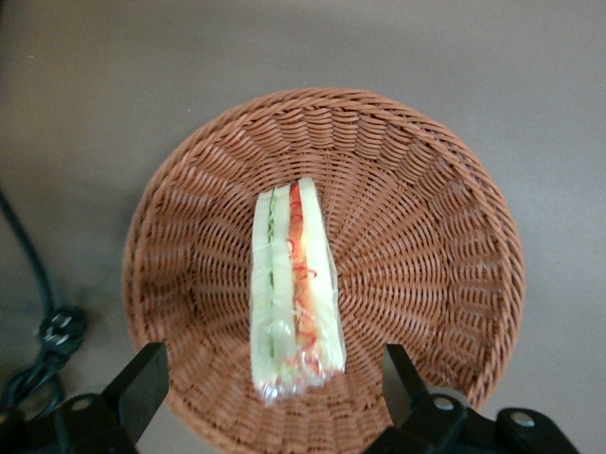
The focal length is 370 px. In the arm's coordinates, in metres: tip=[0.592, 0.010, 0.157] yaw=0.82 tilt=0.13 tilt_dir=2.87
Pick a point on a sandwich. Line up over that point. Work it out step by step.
Sandwich: pixel (291, 292)
Going straight down, the gripper lands at: (288, 320)
Gap right in the picture ≈ 0.001 m
Gap up in the picture ≈ 0.013 m
Picture right, in the arm's axes = (cos(yaw), sin(yaw)) = (cos(0.82), sin(0.82)) = (0.682, 0.731)
Picture up, in the arm's axes = (-sin(yaw), cos(yaw)) = (-0.731, 0.682)
Move = gap right * picture right + gap up * picture up = 0.001 * (0.682, 0.731) + 0.013 * (-0.731, 0.682) = (-0.009, 0.010) m
New position = tip + move = (0.592, 0.010) + (-0.009, 0.010) = (0.583, 0.020) m
Distance to move = sqrt((-0.009)^2 + 0.010^2) = 0.013 m
Lined up to begin with (within 0.02 m)? 0.013 < 0.02, so yes
